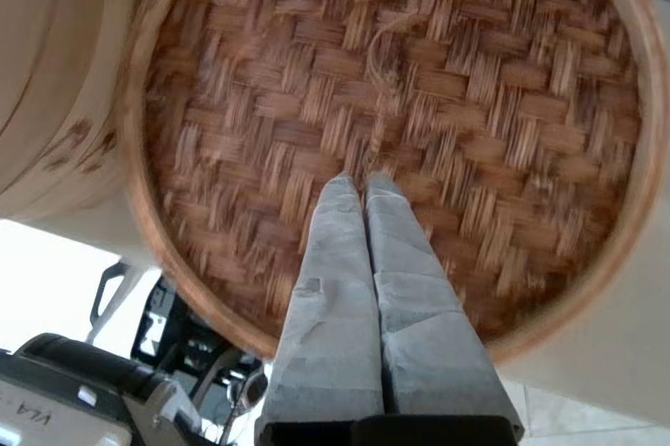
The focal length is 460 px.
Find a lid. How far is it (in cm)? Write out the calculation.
Position in the image: (468, 101)
Edge pixels: (120, 151), (666, 151)
Span in pixels = 666 - 120 = 546 px
True span: about 27.5 cm
Depth = focal length * true span / span in pixels = 460 * 27.5 / 546 = 23.2 cm
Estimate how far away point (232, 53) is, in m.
0.24
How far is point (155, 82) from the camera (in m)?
0.24
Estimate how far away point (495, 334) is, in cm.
23.0
